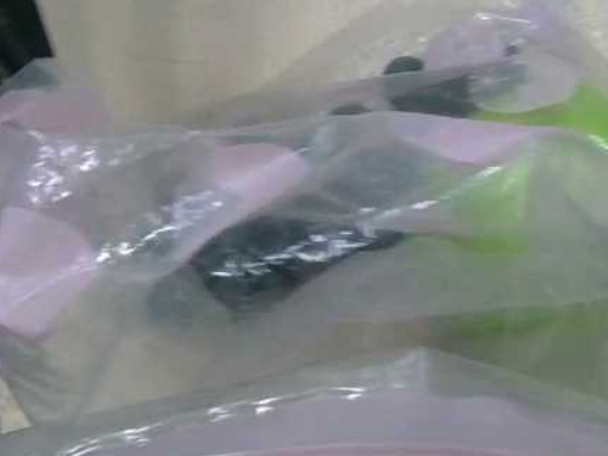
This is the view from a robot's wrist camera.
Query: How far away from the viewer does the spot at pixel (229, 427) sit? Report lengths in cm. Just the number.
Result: 9.3
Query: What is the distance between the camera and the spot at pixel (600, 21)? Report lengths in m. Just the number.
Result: 0.219
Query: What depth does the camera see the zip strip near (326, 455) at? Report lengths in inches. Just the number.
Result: 3.5
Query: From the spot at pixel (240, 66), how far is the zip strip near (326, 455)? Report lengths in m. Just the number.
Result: 0.200
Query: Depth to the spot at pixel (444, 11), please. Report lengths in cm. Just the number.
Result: 23.8
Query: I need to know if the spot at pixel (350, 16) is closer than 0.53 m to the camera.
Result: yep
